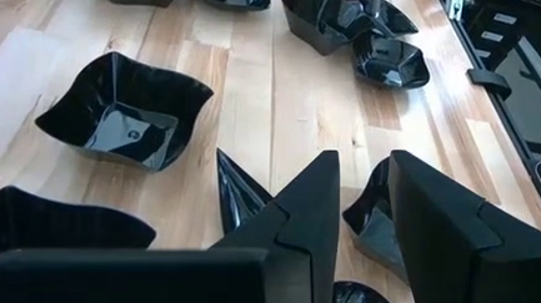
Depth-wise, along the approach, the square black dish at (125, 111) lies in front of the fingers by 7.6 inches.
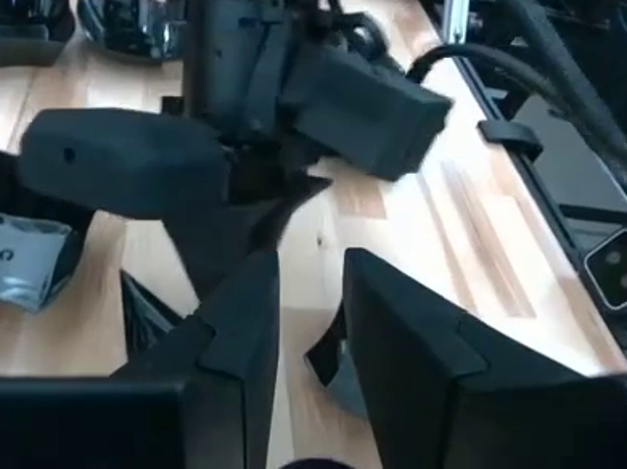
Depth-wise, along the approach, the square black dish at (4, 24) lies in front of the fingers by 12.9 inches.
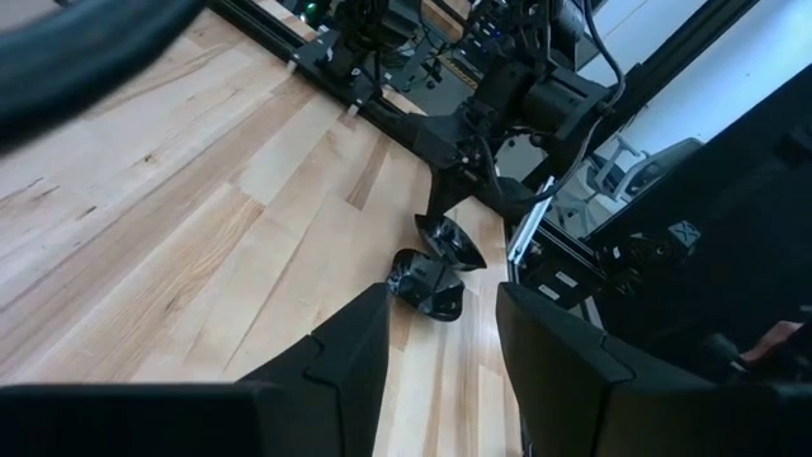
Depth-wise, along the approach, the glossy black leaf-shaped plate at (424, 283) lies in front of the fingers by 10.9 inches.
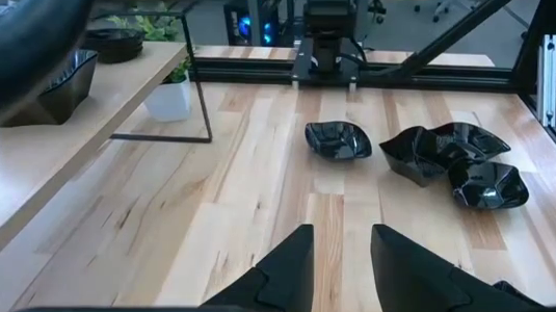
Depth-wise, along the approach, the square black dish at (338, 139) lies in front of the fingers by 14.6 inches.
